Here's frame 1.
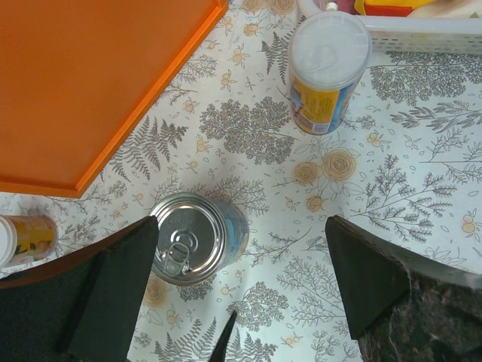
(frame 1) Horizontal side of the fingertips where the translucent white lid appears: right
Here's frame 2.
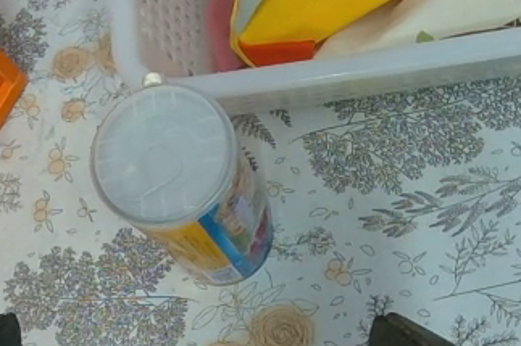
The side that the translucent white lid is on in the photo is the left.
